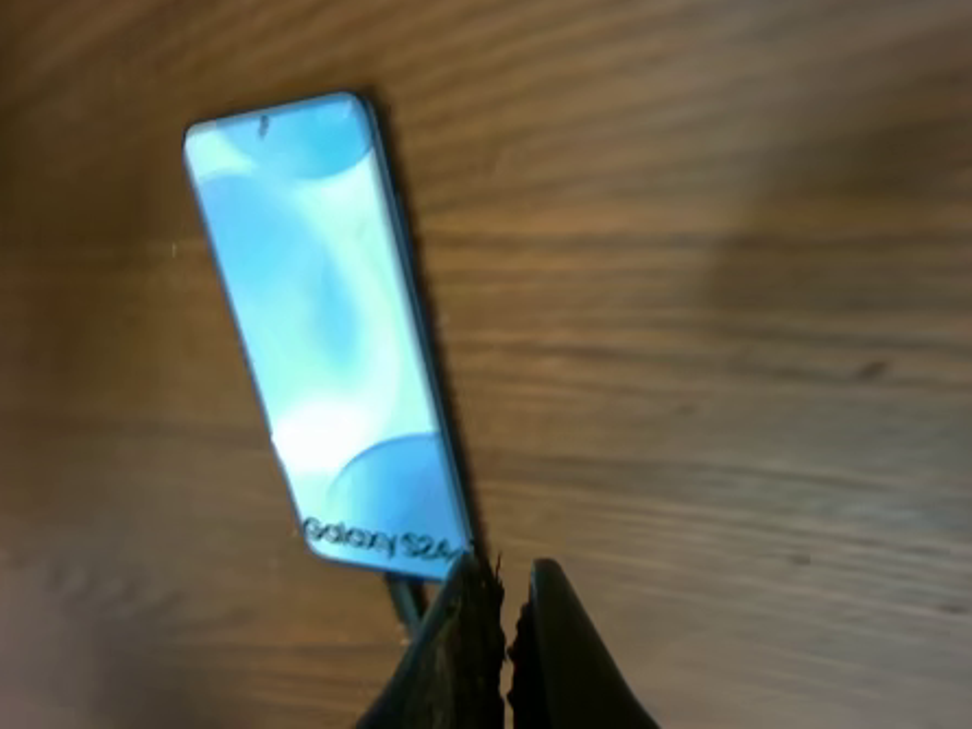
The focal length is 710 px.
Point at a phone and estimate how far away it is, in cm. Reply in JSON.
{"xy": [291, 171], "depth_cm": 20.4}
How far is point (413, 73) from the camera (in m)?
0.19
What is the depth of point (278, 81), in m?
0.21
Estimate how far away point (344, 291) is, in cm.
21.1
